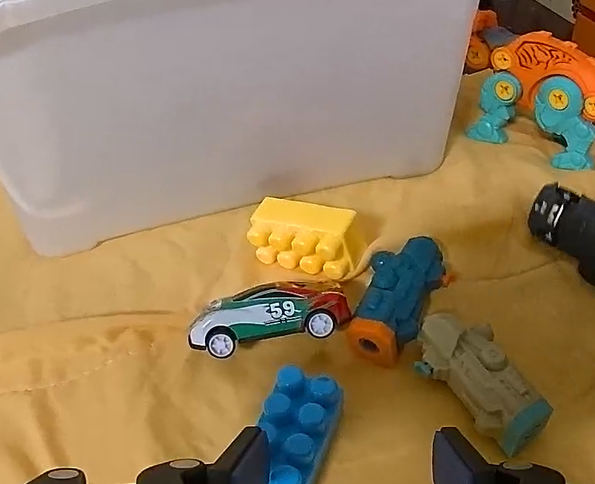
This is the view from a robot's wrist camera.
Who's farther from the camera here, the surface at x=486, y=97 or the surface at x=43, y=121?
Answer:
surface at x=486, y=97
Estimate how far from the lens the surface at x=119, y=225 is. [cm] Roughly is fine.
Answer:
27
Estimate depth: the surface at x=447, y=33. [cm] Roughly is fine.
Answer:
25
I need to know: is the surface at x=334, y=54 over 17 cm from the camera?
Answer:
Yep.
